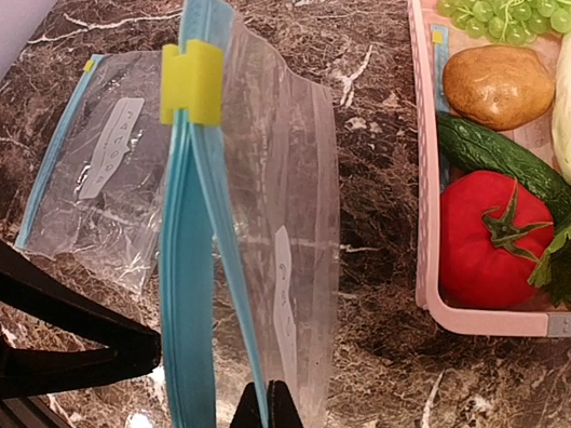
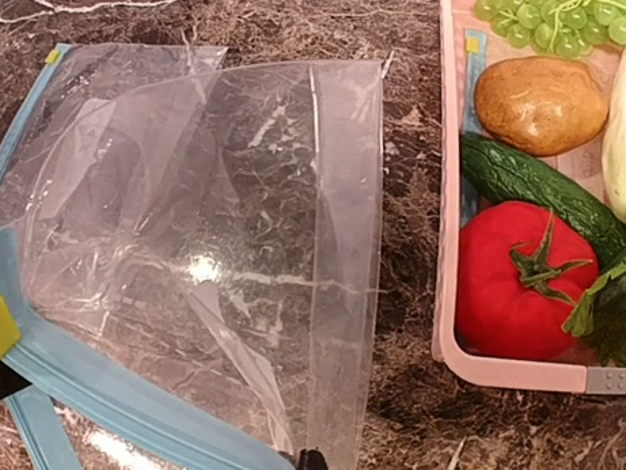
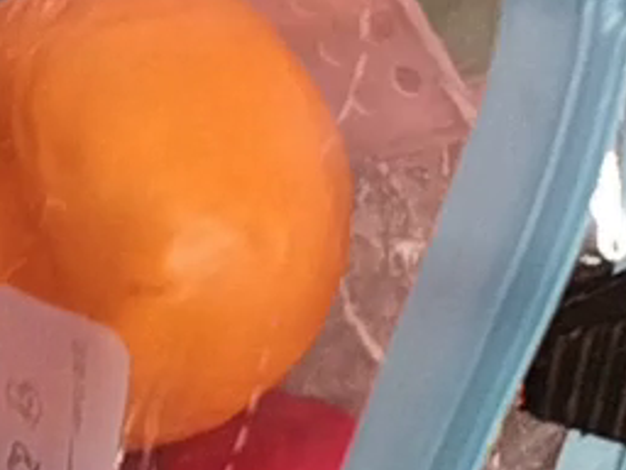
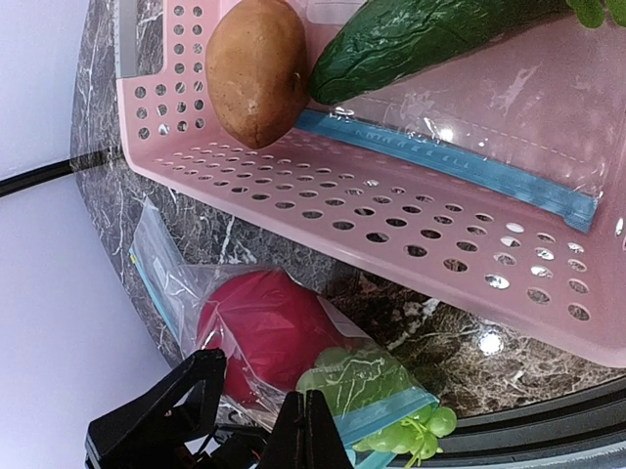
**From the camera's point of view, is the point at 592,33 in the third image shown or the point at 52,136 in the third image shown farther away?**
the point at 52,136 in the third image shown

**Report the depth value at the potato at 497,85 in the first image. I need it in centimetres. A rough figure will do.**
21 centimetres

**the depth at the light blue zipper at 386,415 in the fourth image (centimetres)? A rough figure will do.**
13 centimetres

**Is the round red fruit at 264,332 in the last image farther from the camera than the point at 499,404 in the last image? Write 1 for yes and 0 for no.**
0

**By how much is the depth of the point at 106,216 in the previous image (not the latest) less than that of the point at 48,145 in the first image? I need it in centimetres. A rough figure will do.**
24 centimetres

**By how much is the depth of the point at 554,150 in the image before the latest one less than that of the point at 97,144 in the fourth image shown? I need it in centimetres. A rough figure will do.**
43 centimetres

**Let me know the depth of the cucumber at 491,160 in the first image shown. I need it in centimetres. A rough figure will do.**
21 centimetres

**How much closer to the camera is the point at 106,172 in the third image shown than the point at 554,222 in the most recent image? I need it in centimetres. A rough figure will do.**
3 centimetres

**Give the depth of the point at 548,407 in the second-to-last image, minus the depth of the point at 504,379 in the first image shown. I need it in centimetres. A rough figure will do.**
-10 centimetres

